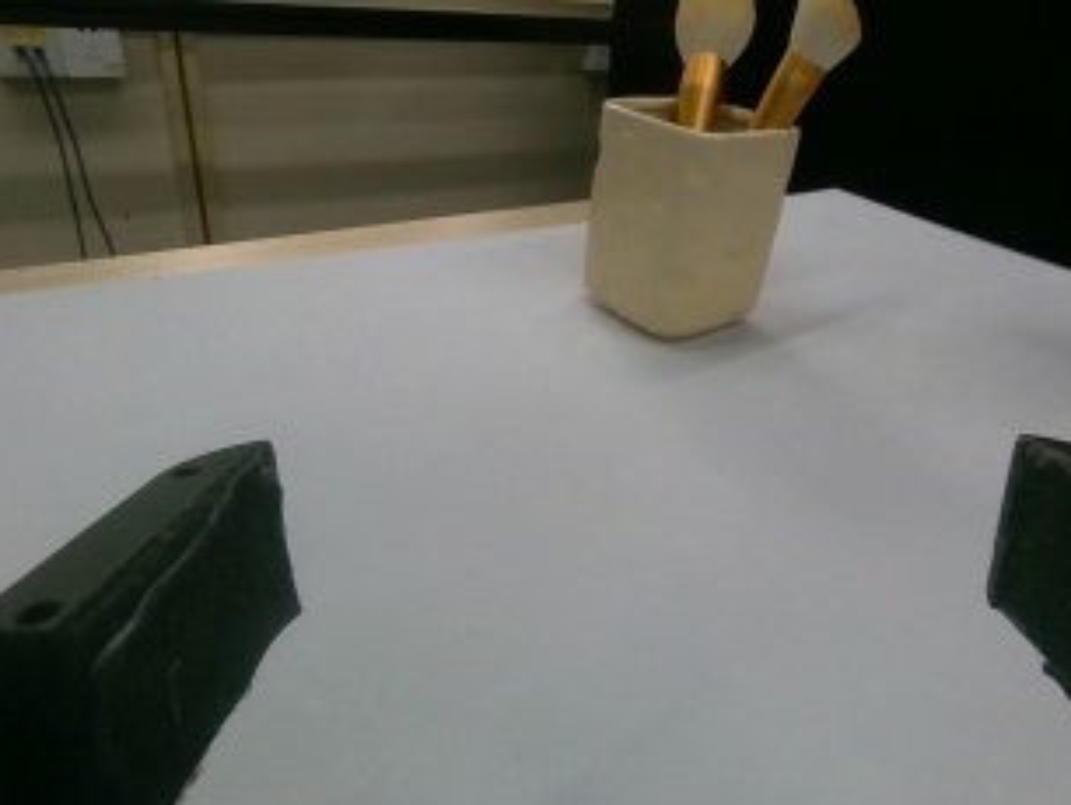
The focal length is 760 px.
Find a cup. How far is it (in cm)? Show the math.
Pixel: (691, 183)
Endpoints: (668, 339), (699, 134)
Size in pixels = √((699 − 668)² + (339 − 134)²) = 207 px
Actual size ≈ 10.2 cm
Distance from the camera = focal length × actual size ÷ size in pixels = 760 × 10.2 ÷ 207 = 37.4 cm
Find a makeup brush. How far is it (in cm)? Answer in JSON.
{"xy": [778, 110], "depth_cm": 37.8}
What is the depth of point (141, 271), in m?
0.45
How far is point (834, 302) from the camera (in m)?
0.48
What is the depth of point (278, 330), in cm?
37.2
